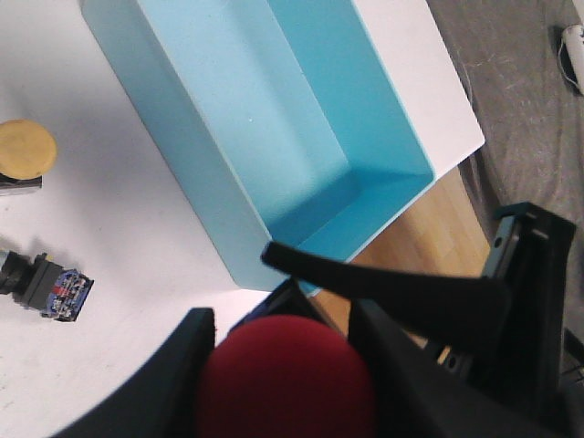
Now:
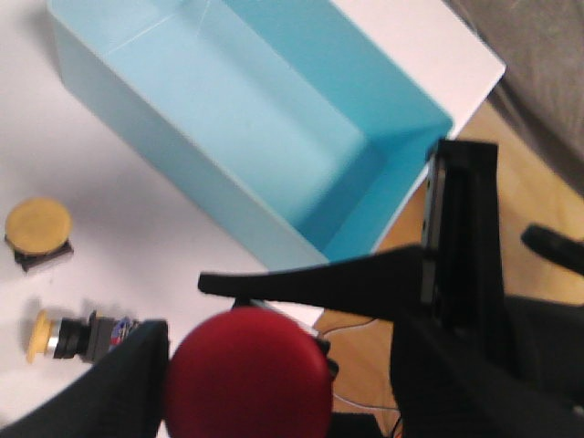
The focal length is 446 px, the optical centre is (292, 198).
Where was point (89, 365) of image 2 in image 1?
[23, 308]
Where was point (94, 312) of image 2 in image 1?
[43, 255]
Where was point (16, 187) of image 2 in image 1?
[0, 103]
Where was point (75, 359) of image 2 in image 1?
[8, 296]
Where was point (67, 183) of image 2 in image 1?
[54, 116]
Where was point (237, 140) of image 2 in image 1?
[232, 128]
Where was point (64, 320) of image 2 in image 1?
[11, 254]
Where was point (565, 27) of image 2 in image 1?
[543, 122]
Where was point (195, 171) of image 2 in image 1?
[189, 146]
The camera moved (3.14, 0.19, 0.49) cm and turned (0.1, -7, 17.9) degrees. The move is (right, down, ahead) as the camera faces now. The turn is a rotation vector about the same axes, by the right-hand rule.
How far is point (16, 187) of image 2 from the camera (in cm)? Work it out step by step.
Same point in image 1: (0, 103)
Lens distortion: small
With the camera's turn undone = (0, 103) rotated by (-0.1, 7, -17.9) degrees = (58, 190)
Disparity in x = 58 - 16 = 42 px
Pixels from centre = 58 - 292 = -234 px
Depth = (focal length * move right - pixels from centre * move ahead) / disparity = (446 * 3.14 - (-234) * 0.49) / 42 = (1400.44 - (-114.66)) / 42 = 1515.1 / 42 = 36.1 cm
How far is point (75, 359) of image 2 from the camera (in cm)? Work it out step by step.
Same point in image 1: (8, 296)
Lens distortion: small
With the camera's turn undone = (8, 296) rotated by (-0.1, 7, -17.9) degrees = (119, 360)
Disparity in x = 119 - 75 = 44 px
Pixels from centre = 119 - 292 = -173 px
Depth = (focal length * move right - pixels from centre * move ahead) / disparity = (446 * 3.14 - (-173) * 0.49) / 44 = (1400.44 - (-84.77)) / 44 = 1485.21 / 44 = 33.8 cm
